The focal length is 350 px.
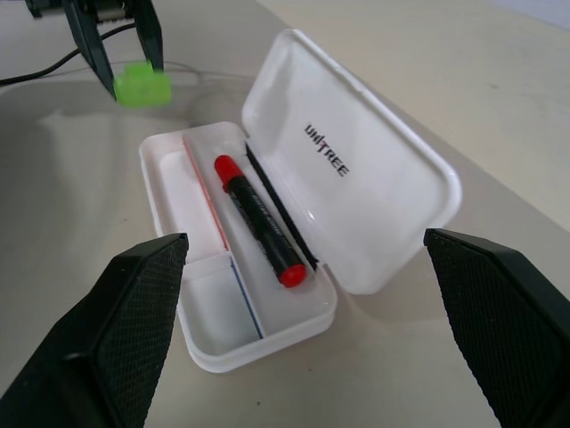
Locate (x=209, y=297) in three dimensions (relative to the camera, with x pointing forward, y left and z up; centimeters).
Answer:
(21.3, 4.2, -5.2)

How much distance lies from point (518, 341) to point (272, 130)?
238mm

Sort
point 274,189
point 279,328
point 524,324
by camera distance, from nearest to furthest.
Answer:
point 524,324 → point 279,328 → point 274,189

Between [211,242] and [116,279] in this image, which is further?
[211,242]

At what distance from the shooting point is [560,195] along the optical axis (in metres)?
0.290

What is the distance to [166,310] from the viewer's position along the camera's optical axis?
8.3 centimetres

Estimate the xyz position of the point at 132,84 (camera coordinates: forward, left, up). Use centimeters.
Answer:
(20.3, 8.5, 7.4)

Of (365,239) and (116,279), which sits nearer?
(116,279)

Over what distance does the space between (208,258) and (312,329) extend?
0.077m

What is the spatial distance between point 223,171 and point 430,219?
0.516 feet

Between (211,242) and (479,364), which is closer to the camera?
(479,364)

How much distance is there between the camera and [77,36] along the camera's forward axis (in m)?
0.218

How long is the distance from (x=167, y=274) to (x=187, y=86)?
33.8cm

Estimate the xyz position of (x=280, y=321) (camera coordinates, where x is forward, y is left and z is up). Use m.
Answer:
(0.201, -0.001, -0.063)

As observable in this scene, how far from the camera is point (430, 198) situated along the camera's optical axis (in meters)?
0.168

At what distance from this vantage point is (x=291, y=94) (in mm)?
263

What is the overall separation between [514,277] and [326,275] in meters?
0.154

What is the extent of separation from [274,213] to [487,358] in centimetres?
19.3

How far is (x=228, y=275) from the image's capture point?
223 millimetres

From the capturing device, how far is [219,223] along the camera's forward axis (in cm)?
24.1

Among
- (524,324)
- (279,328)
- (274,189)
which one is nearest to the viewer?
(524,324)

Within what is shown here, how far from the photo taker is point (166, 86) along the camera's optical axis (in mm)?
212

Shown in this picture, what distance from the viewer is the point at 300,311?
204mm
